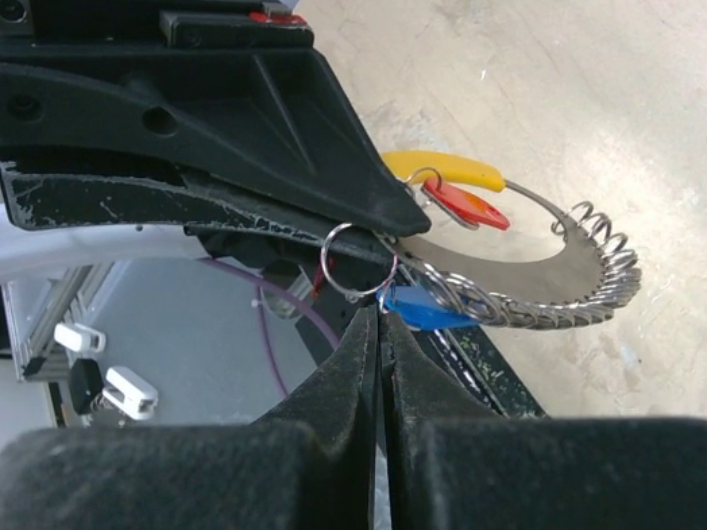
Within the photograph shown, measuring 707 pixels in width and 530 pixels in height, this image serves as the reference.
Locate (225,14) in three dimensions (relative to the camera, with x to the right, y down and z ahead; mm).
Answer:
(-43, -84, 177)

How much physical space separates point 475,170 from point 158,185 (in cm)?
13.1

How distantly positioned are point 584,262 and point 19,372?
4.351 feet

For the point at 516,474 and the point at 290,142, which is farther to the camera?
the point at 290,142

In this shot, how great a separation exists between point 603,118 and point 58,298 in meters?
1.038

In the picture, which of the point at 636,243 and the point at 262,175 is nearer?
the point at 262,175

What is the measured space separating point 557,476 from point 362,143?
151 millimetres

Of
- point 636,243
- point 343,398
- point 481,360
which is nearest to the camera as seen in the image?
point 343,398

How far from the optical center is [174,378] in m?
0.700

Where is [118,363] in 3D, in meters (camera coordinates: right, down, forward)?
(-0.350, 0.147, 0.807)

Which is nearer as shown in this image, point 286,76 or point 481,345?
point 286,76

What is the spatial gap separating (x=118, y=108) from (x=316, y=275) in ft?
1.225

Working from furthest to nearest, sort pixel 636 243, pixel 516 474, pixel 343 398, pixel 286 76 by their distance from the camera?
pixel 636 243 > pixel 286 76 > pixel 343 398 > pixel 516 474

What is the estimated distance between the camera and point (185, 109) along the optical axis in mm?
167

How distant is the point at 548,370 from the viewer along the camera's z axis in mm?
379

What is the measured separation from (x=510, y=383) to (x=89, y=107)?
1.146ft

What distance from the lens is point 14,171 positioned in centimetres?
15.5

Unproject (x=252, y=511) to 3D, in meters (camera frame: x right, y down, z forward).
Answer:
(-0.006, 0.014, 0.031)

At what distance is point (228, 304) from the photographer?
63.7 centimetres

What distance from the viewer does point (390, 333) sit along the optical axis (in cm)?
11.4

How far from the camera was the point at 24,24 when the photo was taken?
0.146m

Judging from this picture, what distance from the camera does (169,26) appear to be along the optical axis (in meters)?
0.162

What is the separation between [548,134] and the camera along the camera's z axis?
15.76 inches
